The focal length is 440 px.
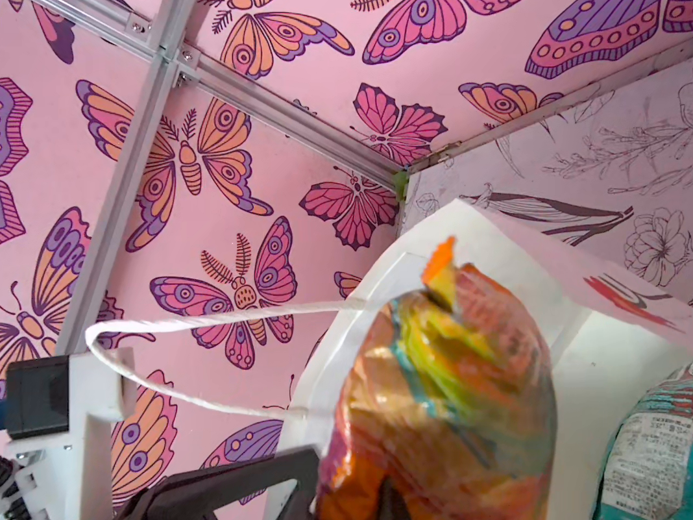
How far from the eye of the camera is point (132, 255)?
547 millimetres

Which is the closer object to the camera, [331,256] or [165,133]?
[165,133]

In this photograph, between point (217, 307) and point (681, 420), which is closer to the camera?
point (681, 420)

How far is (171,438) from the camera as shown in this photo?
21.49 inches

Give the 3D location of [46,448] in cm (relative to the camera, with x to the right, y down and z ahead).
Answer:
(-12.9, 7.6, 18.7)

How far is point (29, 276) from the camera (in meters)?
0.489

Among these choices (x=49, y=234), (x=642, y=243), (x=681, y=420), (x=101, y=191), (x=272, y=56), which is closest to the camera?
(x=681, y=420)

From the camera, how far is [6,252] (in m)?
0.481

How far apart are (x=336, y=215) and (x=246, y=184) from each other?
15.3cm

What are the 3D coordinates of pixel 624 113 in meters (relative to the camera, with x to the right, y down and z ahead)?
(0.273, -0.134, 0.435)

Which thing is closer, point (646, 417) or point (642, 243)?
point (646, 417)

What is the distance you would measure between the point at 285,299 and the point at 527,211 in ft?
1.148

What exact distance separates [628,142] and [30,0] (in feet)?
2.204

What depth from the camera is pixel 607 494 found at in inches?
9.00

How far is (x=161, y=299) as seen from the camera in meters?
0.560

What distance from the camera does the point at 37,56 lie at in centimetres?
51.7

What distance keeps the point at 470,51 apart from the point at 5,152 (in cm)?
53.2

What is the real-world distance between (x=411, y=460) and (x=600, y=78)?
21.21 inches

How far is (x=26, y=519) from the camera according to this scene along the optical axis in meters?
0.188

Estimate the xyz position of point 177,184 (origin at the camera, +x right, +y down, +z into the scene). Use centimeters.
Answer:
(-22.6, -9.4, 58.6)

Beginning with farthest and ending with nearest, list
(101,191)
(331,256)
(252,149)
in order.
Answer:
(331,256) → (252,149) → (101,191)

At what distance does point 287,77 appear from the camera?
60.9 centimetres

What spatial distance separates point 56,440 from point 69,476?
15 mm
